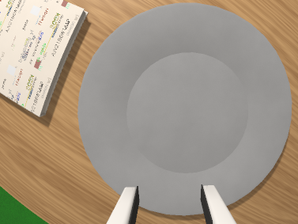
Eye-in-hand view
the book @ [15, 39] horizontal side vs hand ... left
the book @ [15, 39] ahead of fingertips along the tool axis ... 10.1 cm
